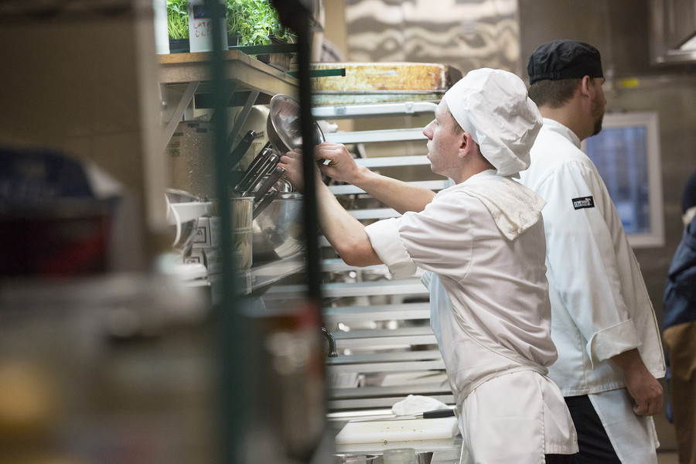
**Question:** What's the real length of the white chef hat seen at column 496, row 117, longest dimension? (in metres)
**Answer:** 0.28 m

**Question:** Say the depth of the folded white cloth seen at column 503, row 201. (in metres)
**Answer:** 2.74 m

**Question:** What's the distance from my viewpoint to the white chef hat seen at column 496, row 117? (in metres)
**Answer:** 2.76 m

**Question:** Based on this photo, what's the distance between the folded white cloth seen at column 503, row 201 and the white chef hat seen at column 496, row 117? (in metres)
**Answer:** 0.21 m

